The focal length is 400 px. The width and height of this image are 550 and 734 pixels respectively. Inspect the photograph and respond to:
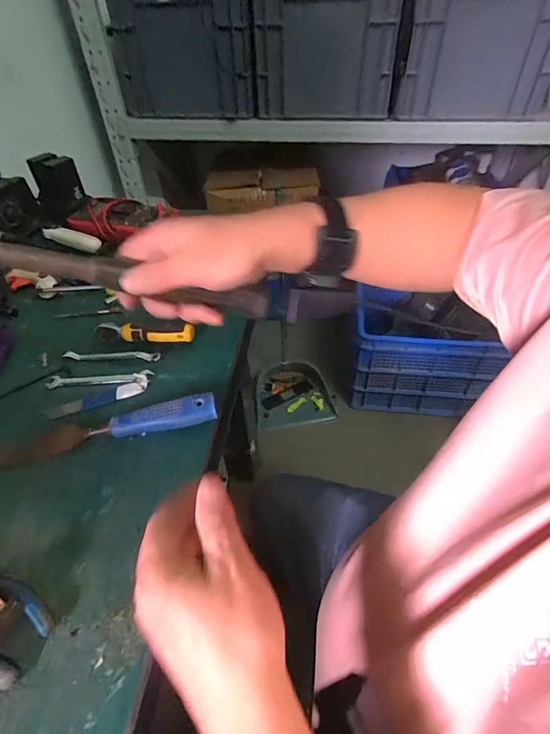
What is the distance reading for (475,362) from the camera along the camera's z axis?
1.23 m

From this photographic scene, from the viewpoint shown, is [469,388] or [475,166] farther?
[475,166]

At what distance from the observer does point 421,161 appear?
1.82 m

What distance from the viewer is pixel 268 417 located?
141.9 centimetres

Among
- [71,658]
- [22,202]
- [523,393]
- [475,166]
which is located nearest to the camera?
[523,393]

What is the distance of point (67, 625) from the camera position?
0.968ft

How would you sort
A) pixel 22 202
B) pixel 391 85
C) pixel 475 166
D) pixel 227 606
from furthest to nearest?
pixel 475 166 > pixel 391 85 > pixel 22 202 > pixel 227 606

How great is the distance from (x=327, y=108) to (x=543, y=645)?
1.60 metres

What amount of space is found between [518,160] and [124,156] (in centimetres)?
157.3

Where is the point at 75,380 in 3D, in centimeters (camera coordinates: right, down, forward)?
(-23.1, 1.6, 46.8)

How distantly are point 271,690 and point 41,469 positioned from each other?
0.30 m

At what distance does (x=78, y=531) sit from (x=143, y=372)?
0.606 ft

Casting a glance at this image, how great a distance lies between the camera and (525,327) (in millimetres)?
294

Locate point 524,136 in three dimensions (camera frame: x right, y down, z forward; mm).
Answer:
(793, -731, 1282)

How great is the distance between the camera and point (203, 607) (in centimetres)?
19.1

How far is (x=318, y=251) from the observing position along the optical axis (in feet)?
1.04

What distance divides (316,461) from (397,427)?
0.30m

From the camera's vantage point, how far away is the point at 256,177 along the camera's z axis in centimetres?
160.4

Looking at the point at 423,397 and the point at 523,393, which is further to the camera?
the point at 423,397

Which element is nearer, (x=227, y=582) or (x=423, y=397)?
(x=227, y=582)

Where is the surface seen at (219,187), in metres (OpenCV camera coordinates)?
(-0.198, -0.636, 1.434)

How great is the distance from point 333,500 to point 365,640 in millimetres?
296

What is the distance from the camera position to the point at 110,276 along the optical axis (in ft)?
0.95
